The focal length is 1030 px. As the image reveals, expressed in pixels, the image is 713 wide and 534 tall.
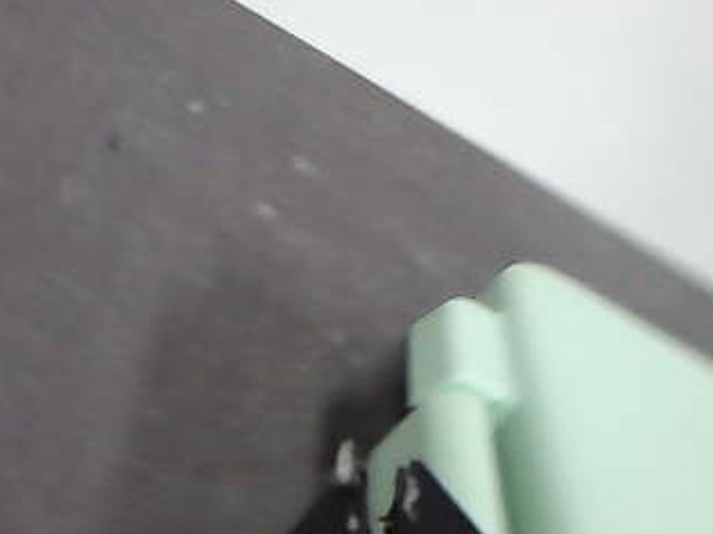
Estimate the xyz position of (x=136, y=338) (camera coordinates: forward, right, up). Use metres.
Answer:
(0.358, -0.076, -0.025)

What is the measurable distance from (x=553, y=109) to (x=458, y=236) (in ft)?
0.665

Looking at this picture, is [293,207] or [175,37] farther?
[175,37]

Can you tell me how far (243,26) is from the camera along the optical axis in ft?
2.196

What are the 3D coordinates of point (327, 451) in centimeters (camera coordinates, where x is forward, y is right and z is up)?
(36.8, -1.0, -6.6)

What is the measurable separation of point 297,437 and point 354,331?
8.5cm

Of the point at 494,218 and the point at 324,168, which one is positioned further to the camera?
the point at 494,218

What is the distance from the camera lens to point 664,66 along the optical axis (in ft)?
2.401

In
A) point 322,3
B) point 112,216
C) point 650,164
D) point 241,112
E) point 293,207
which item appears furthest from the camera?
point 650,164

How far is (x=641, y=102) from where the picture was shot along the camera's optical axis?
745 millimetres

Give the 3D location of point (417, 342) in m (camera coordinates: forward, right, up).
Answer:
(0.325, 0.019, -0.024)

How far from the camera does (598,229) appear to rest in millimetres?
748

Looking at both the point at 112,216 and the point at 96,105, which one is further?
the point at 96,105

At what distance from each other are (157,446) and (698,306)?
20.23 inches

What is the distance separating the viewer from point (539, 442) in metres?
0.281

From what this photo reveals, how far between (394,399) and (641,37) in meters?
0.416

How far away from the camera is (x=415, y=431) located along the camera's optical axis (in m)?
0.291

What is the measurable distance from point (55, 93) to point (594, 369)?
0.271 meters

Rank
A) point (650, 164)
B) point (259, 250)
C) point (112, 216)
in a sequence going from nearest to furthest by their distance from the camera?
point (112, 216), point (259, 250), point (650, 164)

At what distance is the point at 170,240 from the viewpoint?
0.417 meters

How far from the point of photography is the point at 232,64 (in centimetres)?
60.3

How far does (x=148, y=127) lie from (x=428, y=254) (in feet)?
0.533

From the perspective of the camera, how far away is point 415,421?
0.965ft
